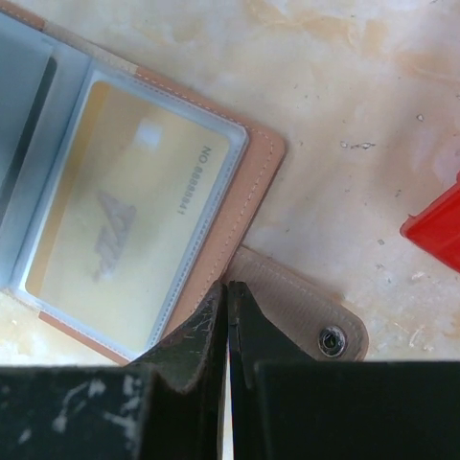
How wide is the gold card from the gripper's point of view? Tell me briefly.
5.3 centimetres
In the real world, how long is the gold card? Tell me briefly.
8.5 centimetres, roughly.
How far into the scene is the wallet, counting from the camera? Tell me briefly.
It's 14.6 centimetres away.
